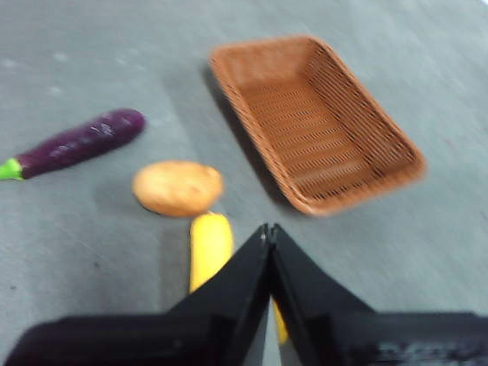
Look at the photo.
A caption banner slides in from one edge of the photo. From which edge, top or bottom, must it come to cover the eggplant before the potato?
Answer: top
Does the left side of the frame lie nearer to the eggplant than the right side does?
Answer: yes
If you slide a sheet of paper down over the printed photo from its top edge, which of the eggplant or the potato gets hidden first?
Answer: the eggplant
